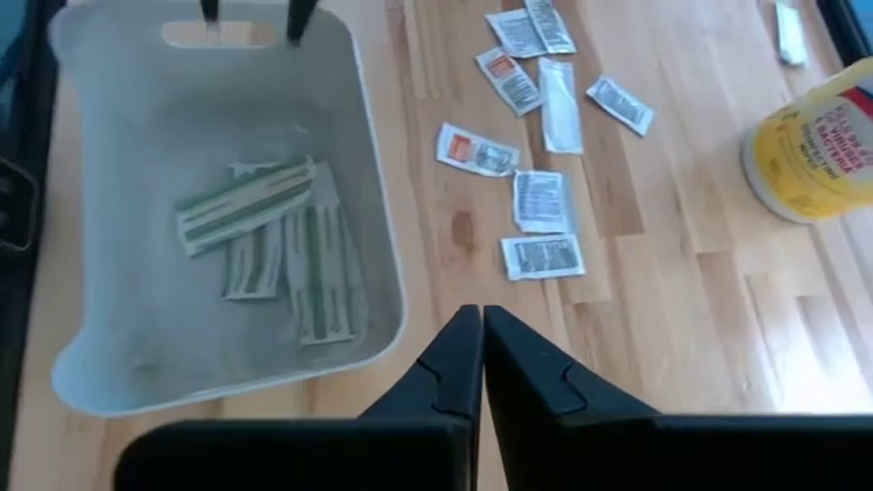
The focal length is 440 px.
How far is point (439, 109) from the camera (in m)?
0.338
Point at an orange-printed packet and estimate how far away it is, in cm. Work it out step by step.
Location: (474, 154)
Opposite edges: (438, 140), (515, 168)
Size in pixels = √((515 - 438)² + (168 - 140)²) = 82 px
Actual size ≈ 6.2 cm
Distance = focal length · actual size / size in pixels = 440 · 6.2 / 82 = 33.3 cm
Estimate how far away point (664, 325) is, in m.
0.334
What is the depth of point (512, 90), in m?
0.358
